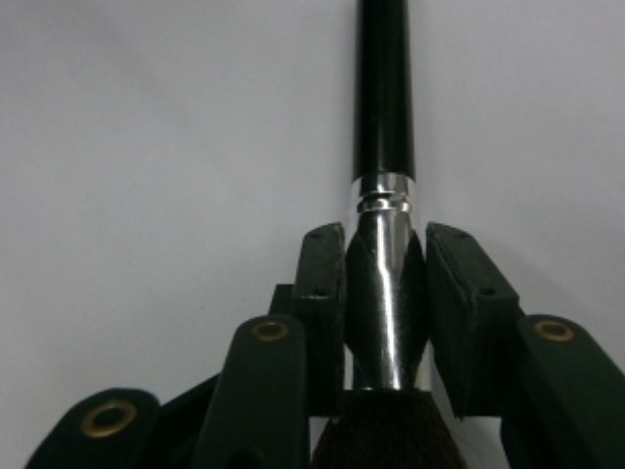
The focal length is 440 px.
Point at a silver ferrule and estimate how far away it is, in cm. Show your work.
Pixel: (384, 319)
Opposite edges: (386, 173), (386, 388)
Size in the image = 388 − 173 = 215 px
Actual size ≈ 4.3 cm
Depth = focal length × actual size / size in the image = 440 × 4.3 / 215 = 8.8 cm
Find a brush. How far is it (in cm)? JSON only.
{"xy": [386, 439], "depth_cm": 7.1}
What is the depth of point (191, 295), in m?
0.118
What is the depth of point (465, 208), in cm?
12.4
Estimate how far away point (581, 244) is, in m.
0.119
